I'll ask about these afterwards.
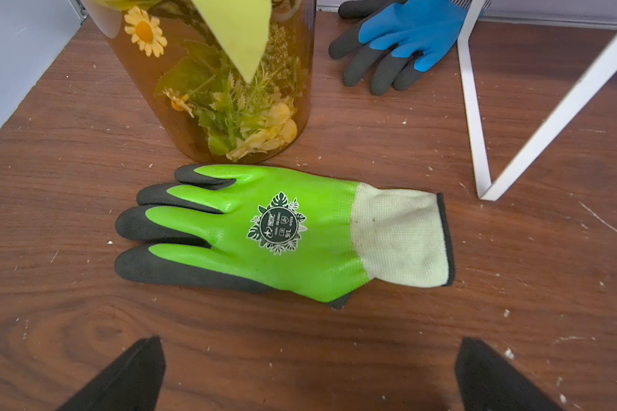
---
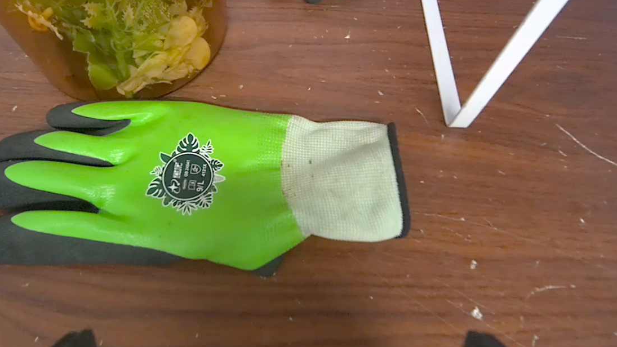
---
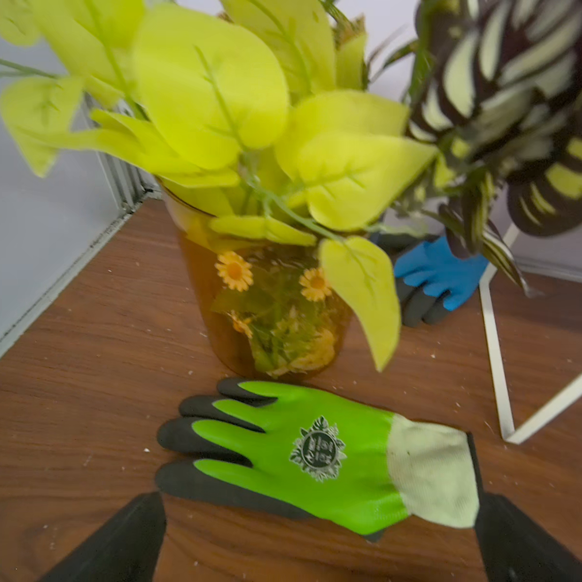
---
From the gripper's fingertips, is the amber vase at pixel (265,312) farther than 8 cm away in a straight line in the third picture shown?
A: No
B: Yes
B
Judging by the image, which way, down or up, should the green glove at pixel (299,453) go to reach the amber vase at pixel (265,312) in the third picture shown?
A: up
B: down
A
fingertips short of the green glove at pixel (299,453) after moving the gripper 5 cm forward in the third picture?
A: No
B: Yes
B
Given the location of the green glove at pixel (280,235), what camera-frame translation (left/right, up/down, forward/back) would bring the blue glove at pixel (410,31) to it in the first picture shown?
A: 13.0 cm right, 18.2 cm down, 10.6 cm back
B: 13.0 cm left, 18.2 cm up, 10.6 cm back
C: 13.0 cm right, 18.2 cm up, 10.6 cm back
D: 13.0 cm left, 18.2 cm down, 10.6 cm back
D
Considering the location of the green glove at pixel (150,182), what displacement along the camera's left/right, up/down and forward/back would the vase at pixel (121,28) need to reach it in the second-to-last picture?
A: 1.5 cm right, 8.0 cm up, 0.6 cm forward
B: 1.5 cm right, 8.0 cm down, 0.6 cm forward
B
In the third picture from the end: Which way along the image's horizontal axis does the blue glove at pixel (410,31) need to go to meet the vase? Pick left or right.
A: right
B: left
B
